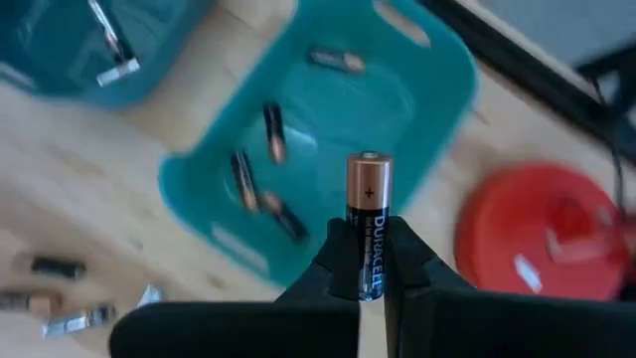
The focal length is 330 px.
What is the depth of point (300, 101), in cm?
28.4
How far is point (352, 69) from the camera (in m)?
0.28
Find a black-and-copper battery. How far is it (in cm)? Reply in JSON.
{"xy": [370, 164], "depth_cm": 9.1}
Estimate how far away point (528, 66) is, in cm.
29.6
